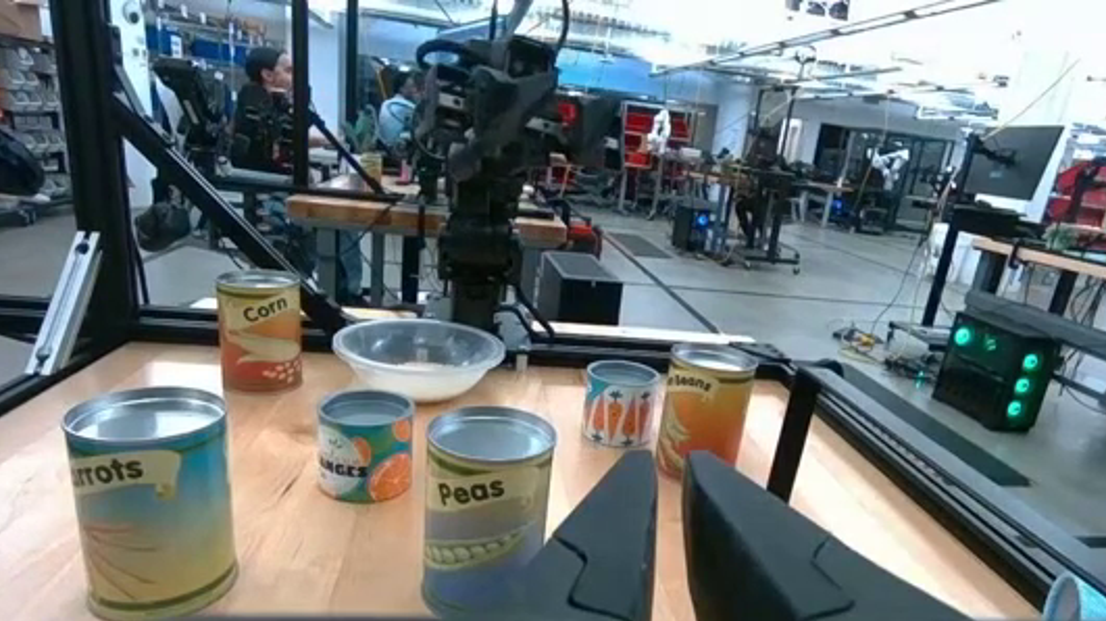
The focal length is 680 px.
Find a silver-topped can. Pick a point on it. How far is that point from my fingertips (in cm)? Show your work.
Where the fingertips would meet: at (670, 487), depth: about 10.9 cm
Silver-topped can: at (623, 382), depth: about 59.1 cm
Forward = object depth - fingertip depth = 59.1 - 10.9 = 48.2 cm
Right of the fingertips: about 0.6 cm
Down from the fingertips: about -0.9 cm
Total distance = sqrt(forward^2 + right^2 + down^2) = sqrt(48.2^2 + 0.6^2 + (-0.9)^2) = 48.2 cm
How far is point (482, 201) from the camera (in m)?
0.675
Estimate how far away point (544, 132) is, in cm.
57.7
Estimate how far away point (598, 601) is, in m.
0.061
